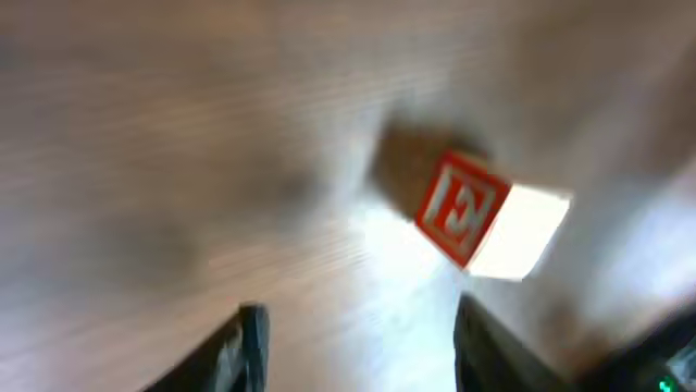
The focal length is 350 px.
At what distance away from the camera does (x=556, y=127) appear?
14.2cm

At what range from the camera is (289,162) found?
0.096 m

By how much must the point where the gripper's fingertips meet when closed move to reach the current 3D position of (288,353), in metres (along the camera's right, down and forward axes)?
(-0.021, 0.023, 0.032)

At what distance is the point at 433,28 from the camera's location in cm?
9.8

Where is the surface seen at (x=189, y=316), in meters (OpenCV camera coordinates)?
(-0.046, 0.035, 0.102)

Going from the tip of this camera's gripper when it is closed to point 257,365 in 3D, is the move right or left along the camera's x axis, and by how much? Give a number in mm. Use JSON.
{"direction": "left", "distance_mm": 23}

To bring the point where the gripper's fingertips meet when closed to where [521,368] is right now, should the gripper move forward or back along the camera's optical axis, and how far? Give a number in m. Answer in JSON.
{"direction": "back", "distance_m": 0.031}

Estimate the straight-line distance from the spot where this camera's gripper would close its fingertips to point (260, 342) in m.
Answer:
0.023

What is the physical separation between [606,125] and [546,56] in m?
0.062

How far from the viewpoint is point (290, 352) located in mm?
127

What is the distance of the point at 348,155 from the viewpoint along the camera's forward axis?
10.3 cm

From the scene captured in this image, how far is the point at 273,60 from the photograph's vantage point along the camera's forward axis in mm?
83

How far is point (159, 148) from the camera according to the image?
0.080 m

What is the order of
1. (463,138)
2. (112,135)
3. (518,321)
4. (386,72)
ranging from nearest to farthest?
(112,135) → (386,72) → (463,138) → (518,321)

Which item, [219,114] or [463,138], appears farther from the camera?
[463,138]

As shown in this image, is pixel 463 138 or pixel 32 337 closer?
pixel 32 337

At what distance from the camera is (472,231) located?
108 millimetres

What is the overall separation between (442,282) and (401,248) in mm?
34

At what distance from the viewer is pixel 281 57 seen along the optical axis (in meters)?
0.083

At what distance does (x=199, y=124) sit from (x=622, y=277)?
296 mm

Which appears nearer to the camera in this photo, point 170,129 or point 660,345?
point 170,129

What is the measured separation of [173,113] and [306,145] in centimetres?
3.3

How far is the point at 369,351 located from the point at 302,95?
4.34 inches

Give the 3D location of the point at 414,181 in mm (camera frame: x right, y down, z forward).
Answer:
(22, -5, 119)

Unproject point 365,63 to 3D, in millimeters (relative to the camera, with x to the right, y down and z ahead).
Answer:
(5, -35, 93)

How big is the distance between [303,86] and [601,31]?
11.9cm

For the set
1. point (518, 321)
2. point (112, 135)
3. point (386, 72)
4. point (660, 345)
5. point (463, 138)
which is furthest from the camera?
point (660, 345)
